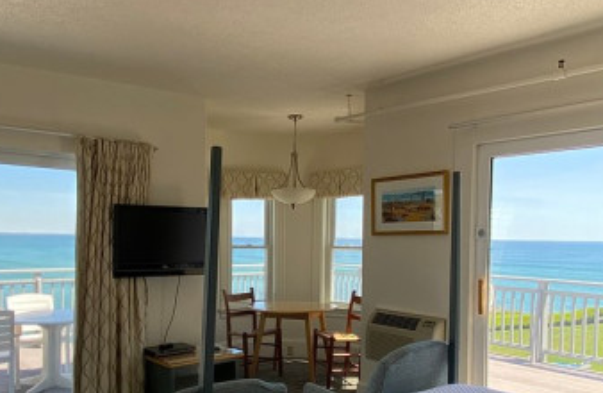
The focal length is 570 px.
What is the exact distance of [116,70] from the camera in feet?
13.4

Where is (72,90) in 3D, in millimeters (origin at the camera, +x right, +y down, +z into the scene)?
(-1692, -756, 4214)

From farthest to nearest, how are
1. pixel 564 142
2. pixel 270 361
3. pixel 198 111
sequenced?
pixel 270 361
pixel 198 111
pixel 564 142

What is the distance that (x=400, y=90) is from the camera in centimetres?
448

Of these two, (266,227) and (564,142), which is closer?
(564,142)

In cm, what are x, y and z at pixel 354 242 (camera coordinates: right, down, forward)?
(58, 55, 651)

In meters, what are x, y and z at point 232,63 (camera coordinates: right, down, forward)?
(-0.48, -0.87, 3.94)

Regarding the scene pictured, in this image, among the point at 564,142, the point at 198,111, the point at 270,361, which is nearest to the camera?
the point at 564,142

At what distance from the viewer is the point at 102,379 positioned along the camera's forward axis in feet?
13.2

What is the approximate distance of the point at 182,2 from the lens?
291cm

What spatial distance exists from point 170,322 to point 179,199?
3.37ft

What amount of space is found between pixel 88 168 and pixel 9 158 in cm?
53

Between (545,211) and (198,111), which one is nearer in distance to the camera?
(545,211)

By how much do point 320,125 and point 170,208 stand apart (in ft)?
7.64

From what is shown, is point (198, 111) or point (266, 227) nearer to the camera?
point (198, 111)

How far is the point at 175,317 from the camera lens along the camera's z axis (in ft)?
15.2

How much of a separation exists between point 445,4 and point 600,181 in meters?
1.45

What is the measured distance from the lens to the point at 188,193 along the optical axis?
15.7 feet

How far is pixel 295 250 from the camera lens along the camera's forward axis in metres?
6.71

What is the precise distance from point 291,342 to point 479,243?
3.27 metres

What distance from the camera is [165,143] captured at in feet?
15.3

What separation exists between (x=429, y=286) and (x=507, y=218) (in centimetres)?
71

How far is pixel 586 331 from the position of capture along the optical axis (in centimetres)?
442
